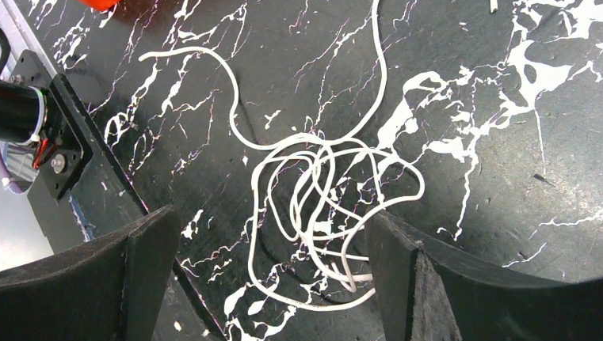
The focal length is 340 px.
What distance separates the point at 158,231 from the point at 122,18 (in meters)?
0.290

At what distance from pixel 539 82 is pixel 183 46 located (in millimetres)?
249

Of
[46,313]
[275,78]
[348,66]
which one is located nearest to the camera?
[46,313]

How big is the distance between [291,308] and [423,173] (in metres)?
0.115

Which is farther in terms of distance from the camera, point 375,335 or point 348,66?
point 348,66

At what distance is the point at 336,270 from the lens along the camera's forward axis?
20.4 cm

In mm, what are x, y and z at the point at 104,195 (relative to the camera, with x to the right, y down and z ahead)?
(-187, 23, 316)

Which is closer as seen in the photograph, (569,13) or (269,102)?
(569,13)

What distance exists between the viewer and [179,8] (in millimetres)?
289

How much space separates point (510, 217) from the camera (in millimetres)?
168

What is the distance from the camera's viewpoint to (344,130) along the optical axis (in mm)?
210

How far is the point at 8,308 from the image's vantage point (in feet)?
0.182

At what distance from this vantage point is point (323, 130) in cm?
21.7

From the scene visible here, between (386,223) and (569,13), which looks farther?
(569,13)

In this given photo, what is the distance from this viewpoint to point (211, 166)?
0.256m

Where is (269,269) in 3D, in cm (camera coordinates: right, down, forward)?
(-2.2, 6.5, 22.5)

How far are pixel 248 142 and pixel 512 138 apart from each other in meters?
0.155

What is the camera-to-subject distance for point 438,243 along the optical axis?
102 millimetres

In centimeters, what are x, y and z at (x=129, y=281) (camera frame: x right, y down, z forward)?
(-5.1, 3.3, 10.0)

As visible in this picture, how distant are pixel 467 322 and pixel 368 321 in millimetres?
136

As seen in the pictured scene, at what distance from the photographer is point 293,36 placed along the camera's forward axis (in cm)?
23.4

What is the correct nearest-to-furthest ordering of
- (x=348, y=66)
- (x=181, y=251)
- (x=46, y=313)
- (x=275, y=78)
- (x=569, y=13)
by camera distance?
(x=46, y=313)
(x=569, y=13)
(x=348, y=66)
(x=275, y=78)
(x=181, y=251)

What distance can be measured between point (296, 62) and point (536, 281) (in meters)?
0.193
